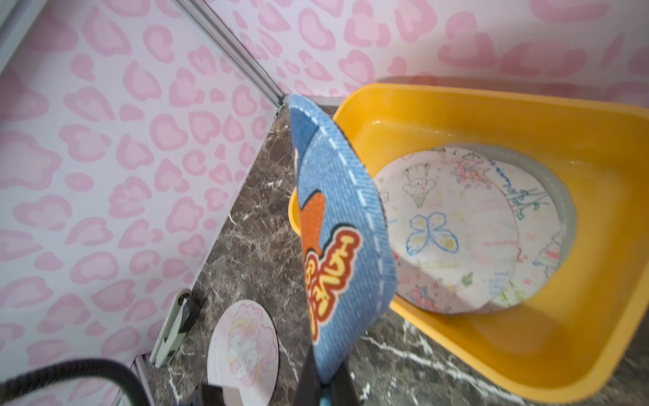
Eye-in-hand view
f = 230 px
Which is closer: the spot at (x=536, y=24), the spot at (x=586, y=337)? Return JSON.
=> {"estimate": "spot at (x=586, y=337)"}
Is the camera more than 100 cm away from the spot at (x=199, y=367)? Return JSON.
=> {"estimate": false}
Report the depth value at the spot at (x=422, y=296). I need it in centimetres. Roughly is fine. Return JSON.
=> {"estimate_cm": 26}
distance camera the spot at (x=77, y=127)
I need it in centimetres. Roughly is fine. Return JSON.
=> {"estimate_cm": 39}
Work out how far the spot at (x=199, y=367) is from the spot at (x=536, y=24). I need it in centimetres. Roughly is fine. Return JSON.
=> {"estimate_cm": 70}
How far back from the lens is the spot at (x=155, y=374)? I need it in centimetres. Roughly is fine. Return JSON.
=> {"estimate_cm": 51}
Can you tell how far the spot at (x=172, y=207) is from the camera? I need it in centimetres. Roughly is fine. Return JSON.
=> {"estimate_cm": 54}
